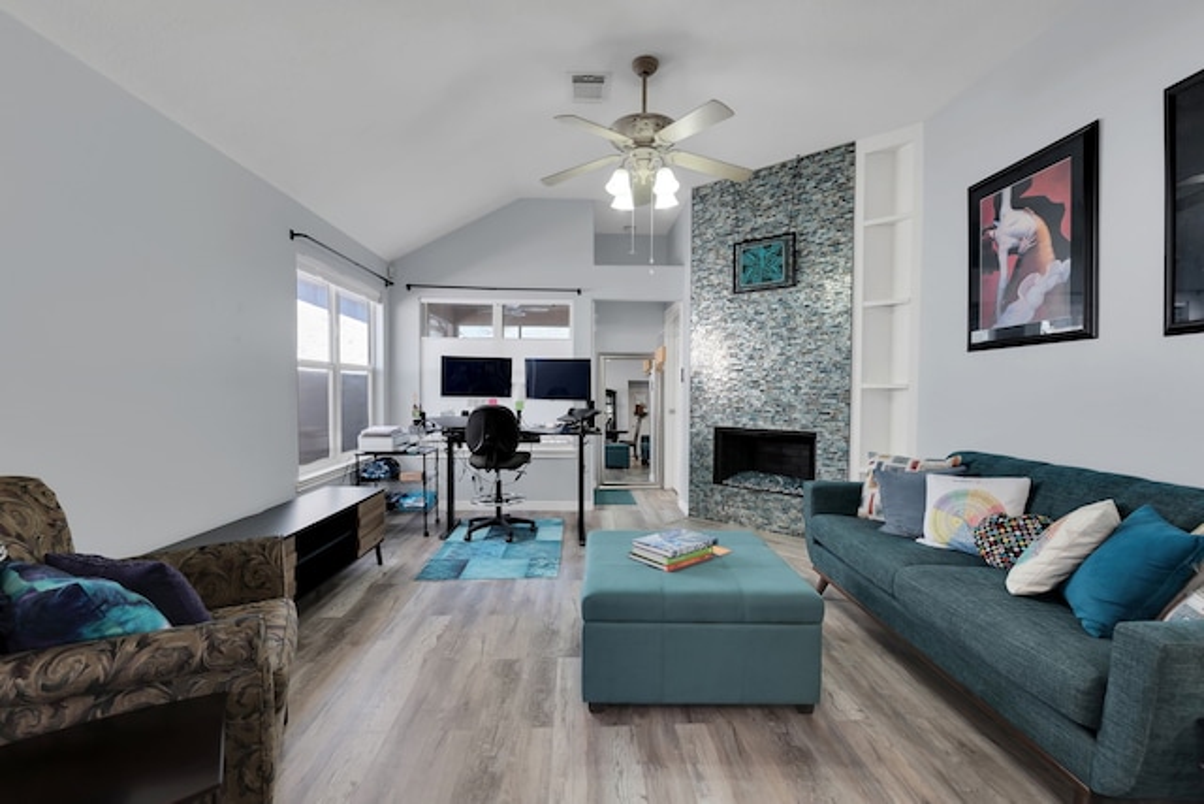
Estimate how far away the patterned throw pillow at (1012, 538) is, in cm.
213.5
